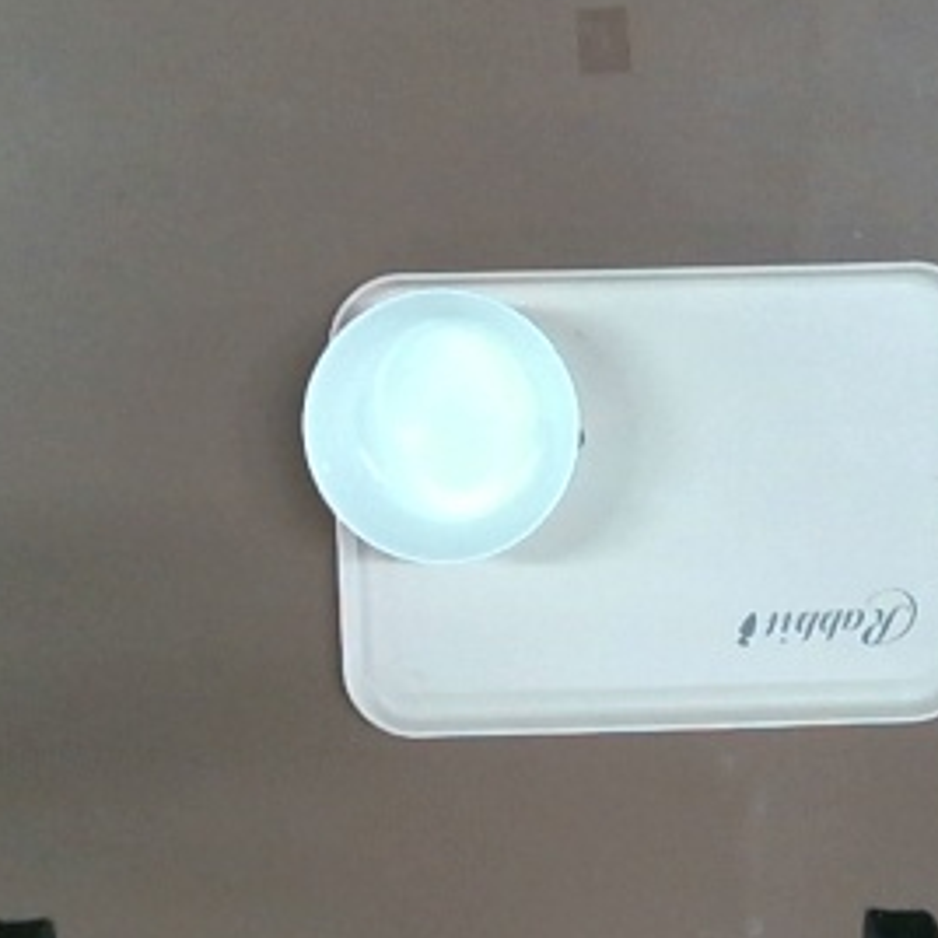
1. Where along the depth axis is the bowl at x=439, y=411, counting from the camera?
621 millimeters
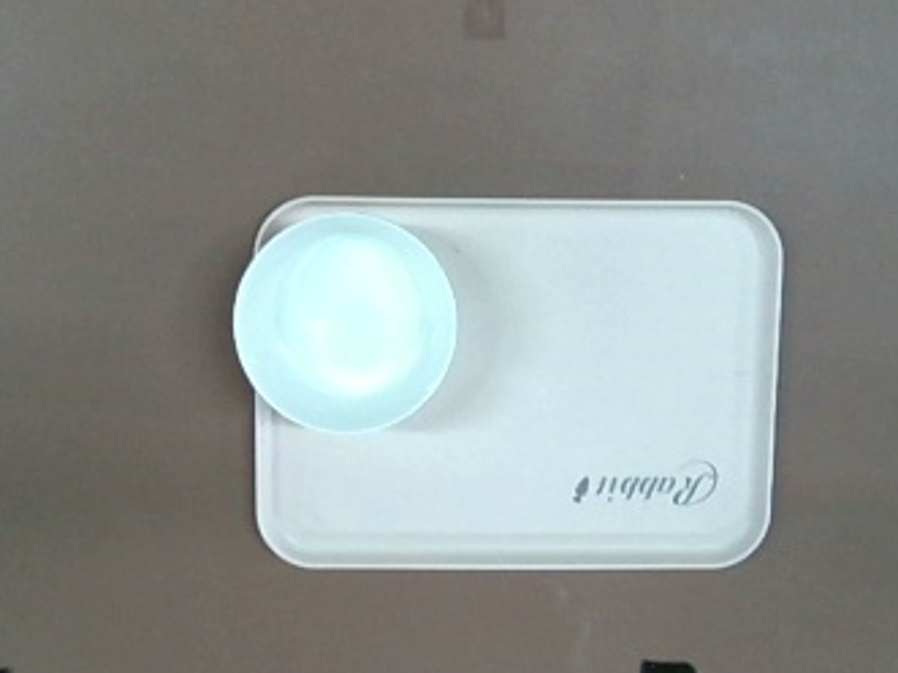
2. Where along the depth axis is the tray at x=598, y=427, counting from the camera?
624 millimeters
